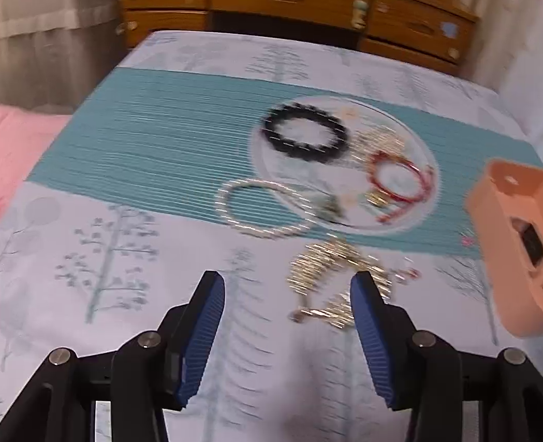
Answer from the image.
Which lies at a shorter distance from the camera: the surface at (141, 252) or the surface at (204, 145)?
Going with the surface at (141, 252).

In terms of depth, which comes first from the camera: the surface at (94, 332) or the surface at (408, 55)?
The surface at (94, 332).

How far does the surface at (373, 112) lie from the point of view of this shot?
Looks like 36.5 centimeters.

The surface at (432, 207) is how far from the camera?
Looks like 28.2 centimeters.

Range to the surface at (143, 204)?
Around 25.8 centimeters.

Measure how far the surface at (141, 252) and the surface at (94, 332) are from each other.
7.3 centimeters

